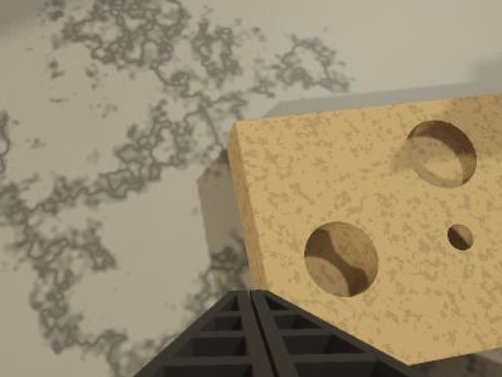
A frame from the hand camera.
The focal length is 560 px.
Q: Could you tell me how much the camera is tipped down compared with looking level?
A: 68°
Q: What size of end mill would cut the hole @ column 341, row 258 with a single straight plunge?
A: 3cm
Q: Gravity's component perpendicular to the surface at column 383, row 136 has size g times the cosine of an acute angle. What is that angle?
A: 0°
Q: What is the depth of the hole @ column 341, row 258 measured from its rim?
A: 2cm
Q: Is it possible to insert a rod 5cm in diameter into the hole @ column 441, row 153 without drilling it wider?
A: No
